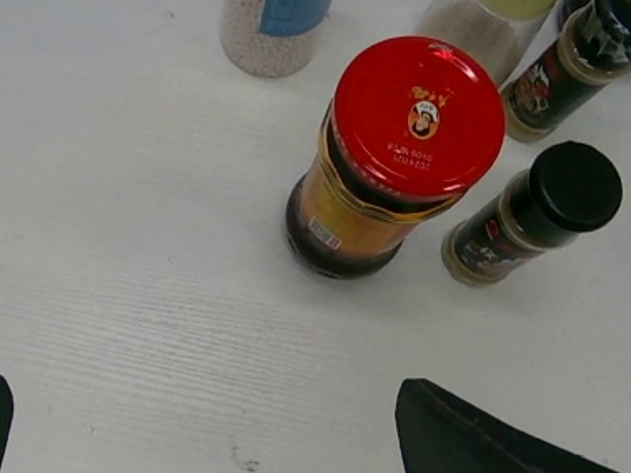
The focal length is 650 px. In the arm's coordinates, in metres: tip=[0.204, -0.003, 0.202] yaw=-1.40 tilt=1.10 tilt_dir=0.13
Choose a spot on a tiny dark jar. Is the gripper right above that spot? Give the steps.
Tiny dark jar: at (570, 195)
Where the gripper would land: (188, 429)
Error right in the image ≈ 0.155 m
Error up in the image ≈ 0.091 m
Image right, in the arm's axes = (cos(yaw), sin(yaw)) = (cos(-1.40), sin(-1.40)) = (0.170, -0.985)
Image up, in the arm's axes = (-sin(yaw), cos(yaw)) = (0.985, 0.170)
Move = error right · image right + error up · image up = 0.155 · (0.170, -0.985) + 0.091 · (0.985, 0.170) = (0.116, -0.137) m
Target = tip + move = (0.204, -0.003) + (0.116, -0.137) = (0.320, -0.140) m
Length of the move = √(0.116² + (-0.137)²) = 0.180 m
Lined up (within 0.02 m)? 0.180 ≥ 0.02, so no
